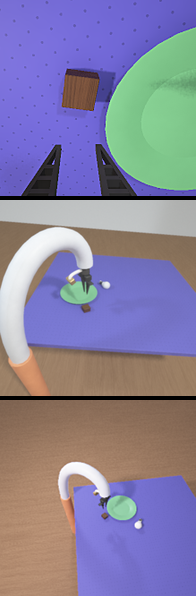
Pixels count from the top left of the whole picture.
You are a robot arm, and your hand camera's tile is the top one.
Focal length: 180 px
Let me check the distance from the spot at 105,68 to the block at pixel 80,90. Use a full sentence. From the spot at 105,68 to the block at pixel 80,90 it is 1.9 inches.
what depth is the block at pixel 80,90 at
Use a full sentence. By my estimate, the block at pixel 80,90 is 8.2 inches from the camera.
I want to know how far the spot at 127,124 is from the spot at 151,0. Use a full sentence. The spot at 127,124 and the spot at 151,0 are 6.0 inches apart.
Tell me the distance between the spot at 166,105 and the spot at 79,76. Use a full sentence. The distance from the spot at 166,105 to the spot at 79,76 is 5.1 inches.
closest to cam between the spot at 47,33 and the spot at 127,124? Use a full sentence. Between the spot at 127,124 and the spot at 47,33, the nearer to the camera turns out to be the spot at 47,33.
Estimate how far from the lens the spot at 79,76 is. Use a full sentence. The range from the camera to the spot at 79,76 is 7.9 inches.
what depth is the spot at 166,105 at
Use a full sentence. The range from the camera to the spot at 166,105 is 10.0 inches.
